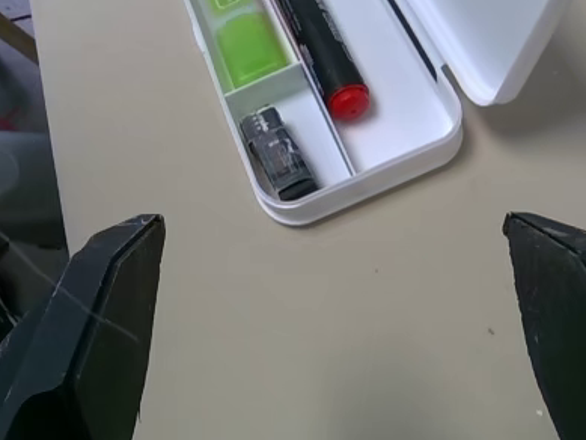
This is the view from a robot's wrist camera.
What's the length of the vector from the tray at (x=312, y=207) to the point at (x=311, y=190) (mm)? Just the number.
Answer: 7
What's the as-the-crow-flies distance from the point at (x=89, y=208) to the point at (x=405, y=264) (mm)? Just the number.
Answer: 138
Tell me the distance from the viewpoint to the tray at (x=312, y=207). (Unit: mm) Just the number.
Answer: 226
the depth at the point at (x=467, y=285) (mm)? Just the number.
Answer: 209
Depth of the point at (x=89, y=208) from the viewer (mm)? Just the number.
Answer: 259
How far does the camera sit from the point at (x=311, y=190) (mm)? Just the number.
Answer: 228
